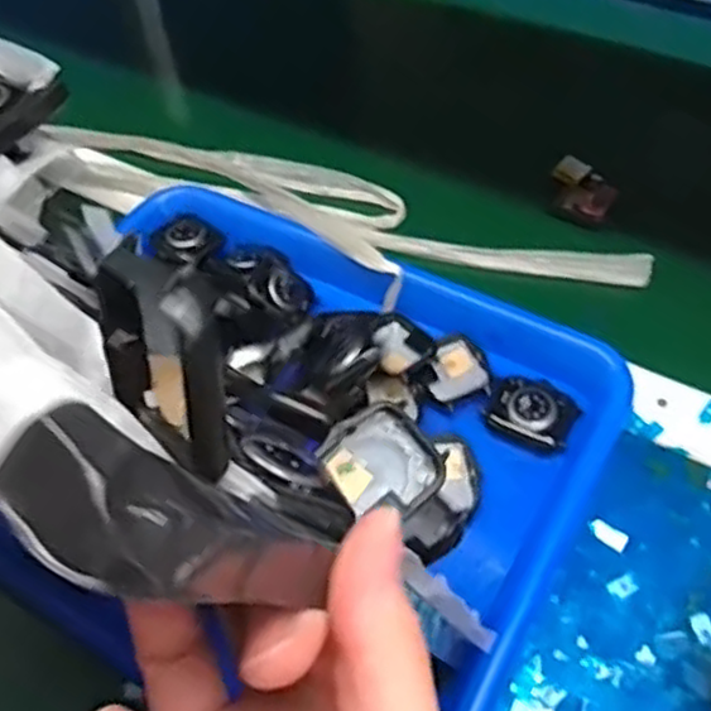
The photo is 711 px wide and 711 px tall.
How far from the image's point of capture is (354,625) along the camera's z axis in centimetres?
17.8

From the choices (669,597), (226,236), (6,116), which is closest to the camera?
(669,597)

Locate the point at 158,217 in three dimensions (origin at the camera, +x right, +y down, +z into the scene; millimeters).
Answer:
(-127, -90, 542)

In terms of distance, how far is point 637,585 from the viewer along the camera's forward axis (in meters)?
0.394

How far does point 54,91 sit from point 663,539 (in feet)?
1.348

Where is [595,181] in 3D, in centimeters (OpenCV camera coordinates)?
(15.9, -11.5, 53.4)

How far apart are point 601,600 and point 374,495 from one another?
154 mm

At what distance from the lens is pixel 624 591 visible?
1.293 feet

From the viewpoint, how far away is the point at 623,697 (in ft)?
1.220

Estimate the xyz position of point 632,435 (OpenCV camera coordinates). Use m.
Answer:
(0.145, 0.040, 0.440)

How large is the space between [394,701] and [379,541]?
30 millimetres

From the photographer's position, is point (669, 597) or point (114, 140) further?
point (114, 140)

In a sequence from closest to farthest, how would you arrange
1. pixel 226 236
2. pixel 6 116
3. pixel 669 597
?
pixel 669 597 → pixel 6 116 → pixel 226 236

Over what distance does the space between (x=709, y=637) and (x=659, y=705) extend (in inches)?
1.50

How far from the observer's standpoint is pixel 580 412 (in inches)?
17.19

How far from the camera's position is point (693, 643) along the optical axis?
14.97 inches

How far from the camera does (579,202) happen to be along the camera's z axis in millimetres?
528

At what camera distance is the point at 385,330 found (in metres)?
0.477

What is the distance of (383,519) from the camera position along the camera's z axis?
18.7 cm

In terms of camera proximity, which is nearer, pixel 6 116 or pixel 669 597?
pixel 669 597

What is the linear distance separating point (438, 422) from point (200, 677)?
0.817 feet
